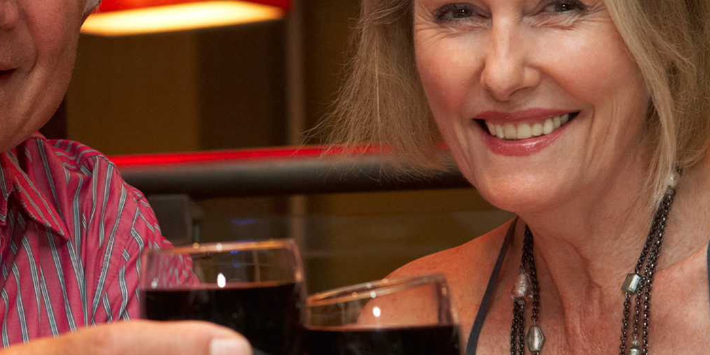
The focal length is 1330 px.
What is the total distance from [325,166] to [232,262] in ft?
4.86

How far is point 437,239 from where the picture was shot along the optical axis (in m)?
2.50

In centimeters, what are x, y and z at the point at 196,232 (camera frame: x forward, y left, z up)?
(251, 30, -11)

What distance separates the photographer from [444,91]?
165 centimetres

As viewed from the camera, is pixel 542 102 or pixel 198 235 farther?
pixel 198 235

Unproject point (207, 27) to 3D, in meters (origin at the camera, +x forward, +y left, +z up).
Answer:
(9.14, 1.02, 1.04)

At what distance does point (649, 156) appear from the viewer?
176cm

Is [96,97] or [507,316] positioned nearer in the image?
[507,316]

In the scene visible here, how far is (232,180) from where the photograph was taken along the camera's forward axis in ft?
8.44

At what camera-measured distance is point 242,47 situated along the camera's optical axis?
11397 millimetres

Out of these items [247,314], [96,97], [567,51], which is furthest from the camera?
[96,97]

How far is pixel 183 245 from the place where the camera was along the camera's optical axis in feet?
3.31

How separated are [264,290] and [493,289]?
957mm

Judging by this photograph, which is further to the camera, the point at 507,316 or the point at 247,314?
the point at 507,316

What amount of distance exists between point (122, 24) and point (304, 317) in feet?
21.8

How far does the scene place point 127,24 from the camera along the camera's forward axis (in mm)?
7369

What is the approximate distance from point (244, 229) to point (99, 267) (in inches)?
29.8

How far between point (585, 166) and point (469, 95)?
164mm

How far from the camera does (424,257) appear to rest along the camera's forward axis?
2020mm

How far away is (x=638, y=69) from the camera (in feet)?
5.43

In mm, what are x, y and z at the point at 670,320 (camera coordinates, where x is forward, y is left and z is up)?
(1697, -392, -179)

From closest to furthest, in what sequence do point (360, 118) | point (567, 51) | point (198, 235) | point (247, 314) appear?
point (247, 314)
point (567, 51)
point (360, 118)
point (198, 235)

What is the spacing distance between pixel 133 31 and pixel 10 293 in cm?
652
